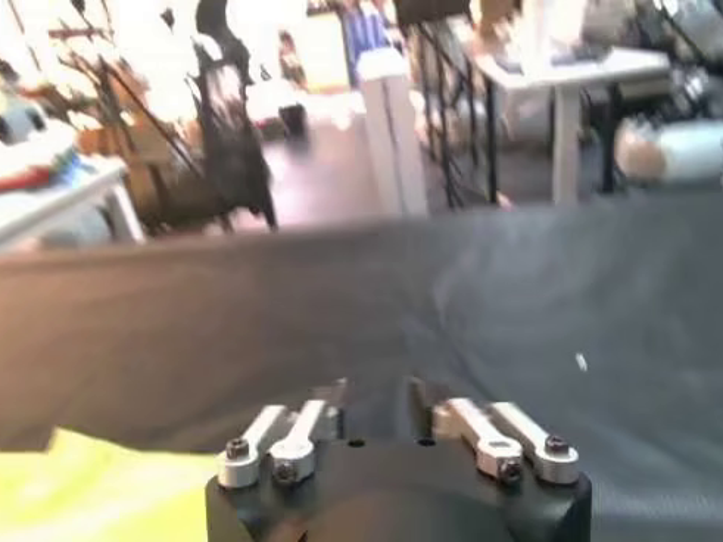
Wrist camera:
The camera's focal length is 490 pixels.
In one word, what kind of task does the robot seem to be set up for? Manipulation
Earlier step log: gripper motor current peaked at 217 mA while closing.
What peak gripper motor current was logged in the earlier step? 217 mA
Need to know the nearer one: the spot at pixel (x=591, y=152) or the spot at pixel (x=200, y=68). the spot at pixel (x=200, y=68)
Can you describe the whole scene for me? A black gripper with silver linkages points out over a dark, slightly wrinkled surface, with a bright yellow item at the lower left. Beyond the surface is a blurry, cluttered room with white-topped tables, stands and assorted equipment. The far background is brightly lit.
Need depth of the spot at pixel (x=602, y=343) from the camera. 32 centimetres
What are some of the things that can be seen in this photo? Gripper, yellow cloth-like item, dark surface, tables
